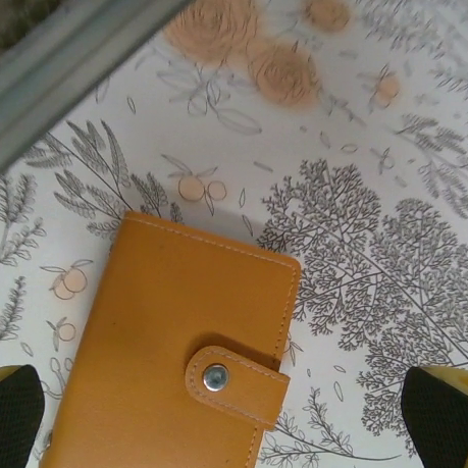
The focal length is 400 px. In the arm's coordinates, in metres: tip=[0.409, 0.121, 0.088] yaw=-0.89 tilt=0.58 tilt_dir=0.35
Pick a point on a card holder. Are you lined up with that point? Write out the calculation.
Card holder: pixel (182, 359)
Spot straight below the gripper: (201, 341)
Offset right in the image ≈ -0.008 m
Offset up in the image ≈ -0.007 m
Image right, in the arm's axes = (cos(yaw), sin(yaw)) = (cos(-0.89), sin(-0.89)) = (0.629, -0.777)
Image up, in the arm's axes = (-sin(yaw), cos(yaw)) = (0.777, 0.629)
Move = offset right × image right + offset up × image up = -0.008 × (0.629, -0.777) + (-0.007) × (0.777, 0.629) = (-0.010, 0.002) m
Goal = tip + move = (0.409, 0.121) + (-0.010, 0.002) = (0.399, 0.123) m
Length of the move = √((-0.010)² + 0.002²) = 0.010 m
Lined up (within 0.02 m)? 0.010 < 0.02, so yes
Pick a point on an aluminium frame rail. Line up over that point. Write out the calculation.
Aluminium frame rail: pixel (18, 94)
Spot straight below the gripper: (201, 341)
Offset right in the image ≈ -0.072 m
Offset up in the image ≈ 0.100 m
Image right, in the arm's axes = (cos(yaw), sin(yaw)) = (cos(-0.89), sin(-0.89)) = (0.629, -0.777)
Image up, in the arm's axes = (-sin(yaw), cos(yaw)) = (0.777, 0.629)
Move = offset right × image right + offset up × image up = -0.072 × (0.629, -0.777) + 0.100 × (0.777, 0.629) = (0.032, 0.119) m
Goal = tip + move = (0.409, 0.121) + (0.032, 0.119) = (0.441, 0.240) m
Length of the move = √(0.032² + 0.119²) = 0.123 m
Lined up already (within 0.02 m)? 0.123 ≥ 0.02, so no
